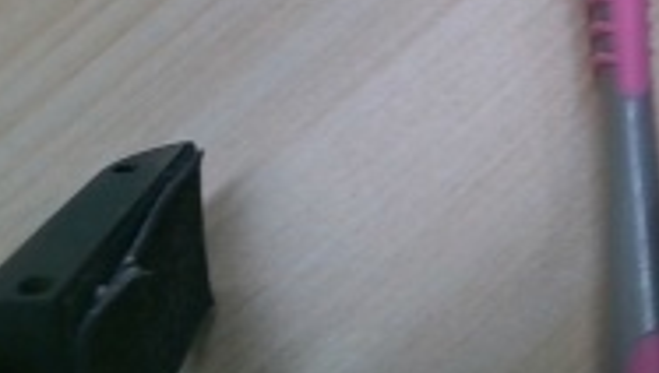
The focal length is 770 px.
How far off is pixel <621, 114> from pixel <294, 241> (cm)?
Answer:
5.0 cm
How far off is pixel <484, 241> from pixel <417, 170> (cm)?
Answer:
1.4 cm
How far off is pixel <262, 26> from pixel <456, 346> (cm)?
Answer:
5.6 cm
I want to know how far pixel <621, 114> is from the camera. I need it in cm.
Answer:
10.5 cm
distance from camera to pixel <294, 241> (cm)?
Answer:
11.0 cm
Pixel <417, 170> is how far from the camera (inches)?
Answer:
4.4 in
